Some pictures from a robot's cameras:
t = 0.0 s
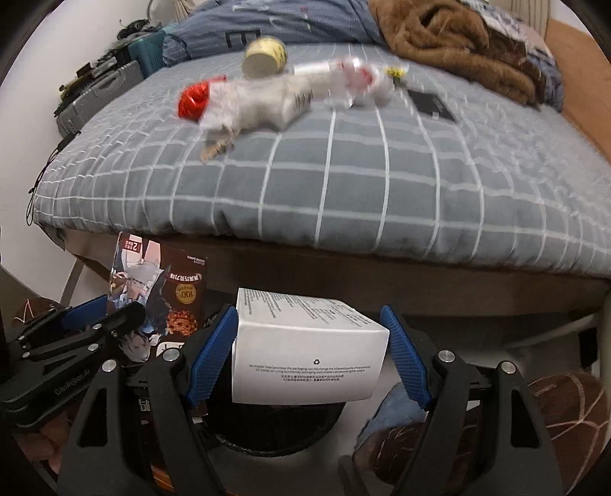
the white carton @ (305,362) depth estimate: 10.2 cm
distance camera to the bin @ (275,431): 33.8 cm
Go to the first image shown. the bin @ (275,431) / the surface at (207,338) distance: 39.8 cm
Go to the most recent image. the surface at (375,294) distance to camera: 32.3 cm
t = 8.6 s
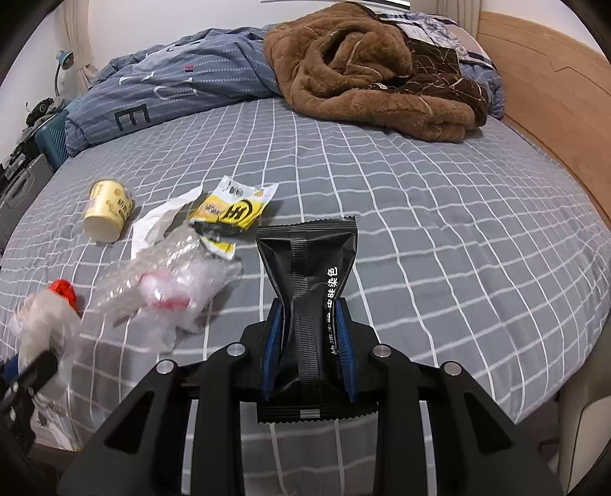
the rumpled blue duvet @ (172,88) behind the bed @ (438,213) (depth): 24.8 cm
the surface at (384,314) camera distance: 20.0 cm
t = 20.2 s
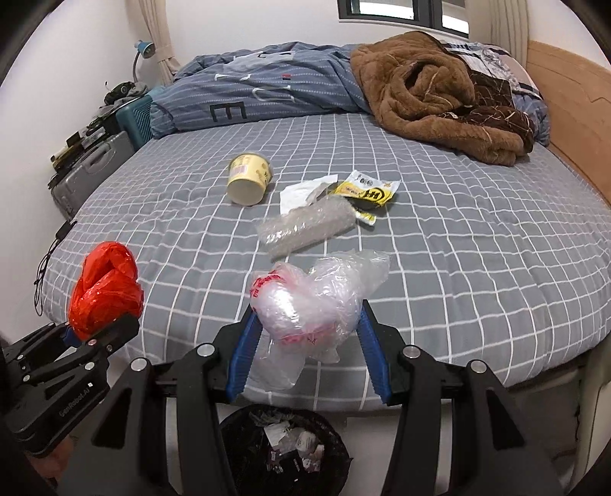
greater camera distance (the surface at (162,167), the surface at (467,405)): the surface at (162,167)
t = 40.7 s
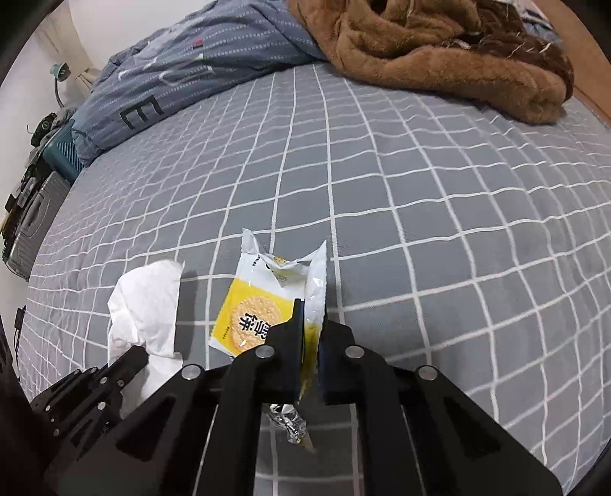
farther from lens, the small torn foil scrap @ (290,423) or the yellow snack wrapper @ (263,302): the yellow snack wrapper
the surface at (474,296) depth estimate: 12.9 cm
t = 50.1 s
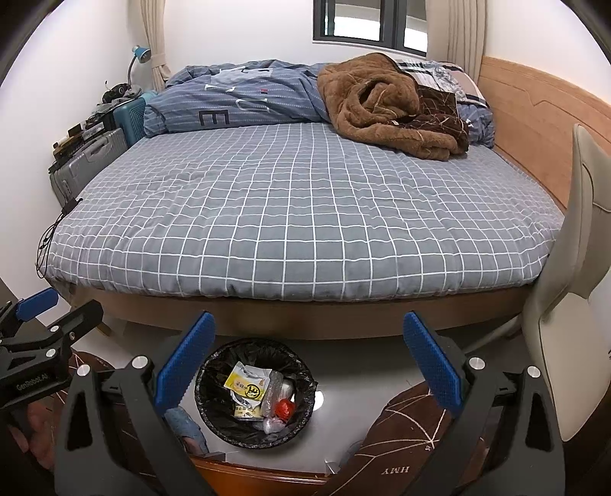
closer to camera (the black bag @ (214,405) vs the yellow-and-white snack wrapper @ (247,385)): the black bag
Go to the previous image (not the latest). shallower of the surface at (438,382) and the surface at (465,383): the surface at (438,382)
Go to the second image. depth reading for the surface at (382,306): 20.5 cm
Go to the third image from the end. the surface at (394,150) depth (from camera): 54.7 cm
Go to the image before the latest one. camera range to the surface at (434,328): 12.7 cm
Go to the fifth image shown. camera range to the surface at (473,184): 61.1 cm
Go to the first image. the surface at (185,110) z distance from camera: 24.2 cm
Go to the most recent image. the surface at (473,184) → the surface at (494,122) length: 82.2 cm
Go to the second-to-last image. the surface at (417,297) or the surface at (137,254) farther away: the surface at (137,254)
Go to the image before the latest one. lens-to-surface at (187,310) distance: 16.8 cm
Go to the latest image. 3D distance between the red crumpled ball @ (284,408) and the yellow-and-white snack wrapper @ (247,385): 12.2 cm
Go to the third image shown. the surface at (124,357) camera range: 25.9 cm
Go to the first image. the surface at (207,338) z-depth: 8.3 cm
